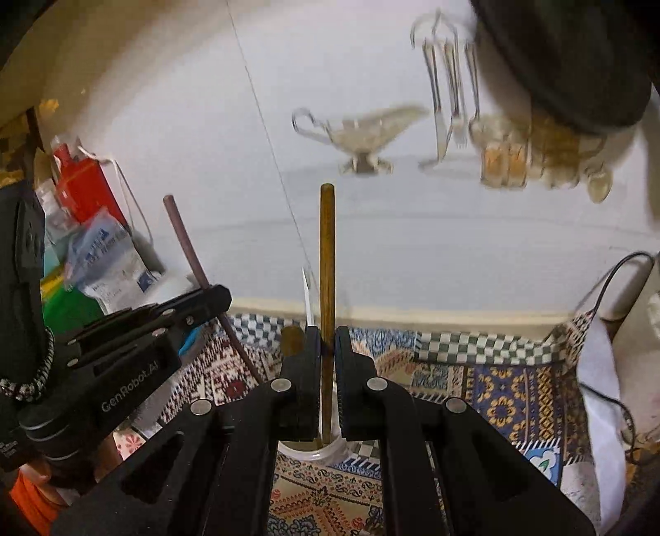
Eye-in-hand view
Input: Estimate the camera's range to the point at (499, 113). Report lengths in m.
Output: 0.155
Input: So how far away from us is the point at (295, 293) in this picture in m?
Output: 0.409
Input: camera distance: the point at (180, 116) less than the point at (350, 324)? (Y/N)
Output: Y
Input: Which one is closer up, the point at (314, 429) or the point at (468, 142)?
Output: point at (314, 429)
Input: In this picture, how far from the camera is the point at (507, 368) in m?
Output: 0.276
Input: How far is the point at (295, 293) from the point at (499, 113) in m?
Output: 0.371
